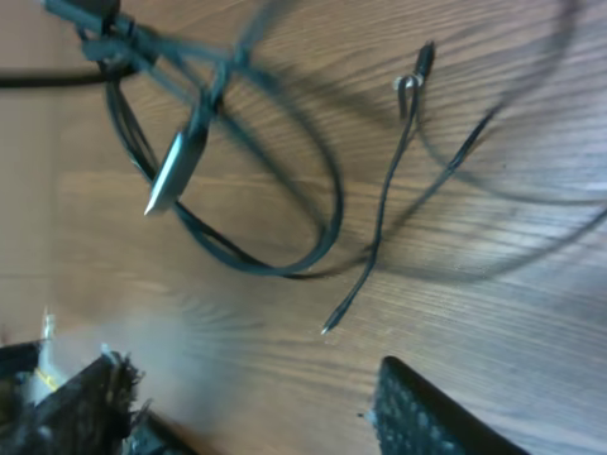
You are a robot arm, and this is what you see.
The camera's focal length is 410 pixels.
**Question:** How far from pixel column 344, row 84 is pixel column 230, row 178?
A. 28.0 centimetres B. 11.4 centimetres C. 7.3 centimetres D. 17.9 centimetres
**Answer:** D.

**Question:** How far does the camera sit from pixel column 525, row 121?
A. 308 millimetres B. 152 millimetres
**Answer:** A.

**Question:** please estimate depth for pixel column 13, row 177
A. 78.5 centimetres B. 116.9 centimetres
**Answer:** A.

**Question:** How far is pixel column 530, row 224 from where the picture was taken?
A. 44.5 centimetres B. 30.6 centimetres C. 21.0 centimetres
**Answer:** B.

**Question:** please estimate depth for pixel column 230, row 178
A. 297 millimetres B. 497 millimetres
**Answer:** B.

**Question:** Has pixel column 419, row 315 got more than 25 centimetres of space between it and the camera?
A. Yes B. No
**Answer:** A.

